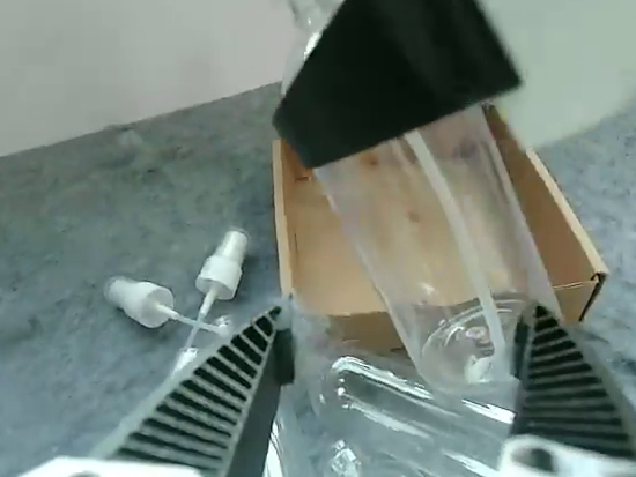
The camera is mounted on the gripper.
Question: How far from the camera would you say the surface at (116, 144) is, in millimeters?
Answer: I'd estimate 581 millimeters.

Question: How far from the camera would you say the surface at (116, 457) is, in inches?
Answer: That's 3.3 inches.

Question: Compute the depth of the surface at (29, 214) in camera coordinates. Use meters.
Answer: Depth: 0.511 meters.

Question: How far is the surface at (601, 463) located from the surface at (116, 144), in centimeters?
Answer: Straight line: 58.7 centimeters.

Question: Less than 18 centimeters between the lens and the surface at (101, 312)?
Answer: No.

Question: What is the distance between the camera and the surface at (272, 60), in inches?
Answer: About 24.2 inches from the camera.

